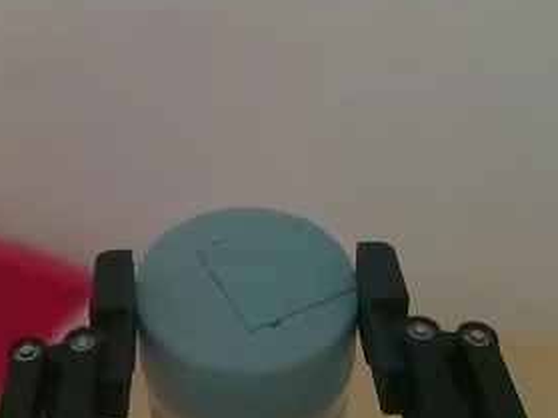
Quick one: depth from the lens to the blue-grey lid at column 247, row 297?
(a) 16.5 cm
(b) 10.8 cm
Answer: (a)
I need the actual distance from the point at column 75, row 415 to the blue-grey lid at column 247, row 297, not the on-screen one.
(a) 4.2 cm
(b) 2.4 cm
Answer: (a)
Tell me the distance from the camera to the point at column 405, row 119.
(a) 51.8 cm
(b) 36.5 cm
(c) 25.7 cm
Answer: (b)
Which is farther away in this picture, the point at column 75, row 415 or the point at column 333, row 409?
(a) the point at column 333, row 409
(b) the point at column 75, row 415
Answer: (a)
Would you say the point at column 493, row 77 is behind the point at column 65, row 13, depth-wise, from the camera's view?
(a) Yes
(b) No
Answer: (b)
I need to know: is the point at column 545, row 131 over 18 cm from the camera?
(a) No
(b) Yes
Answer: (b)
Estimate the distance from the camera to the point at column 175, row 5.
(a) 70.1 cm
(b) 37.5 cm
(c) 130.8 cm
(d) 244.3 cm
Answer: (b)
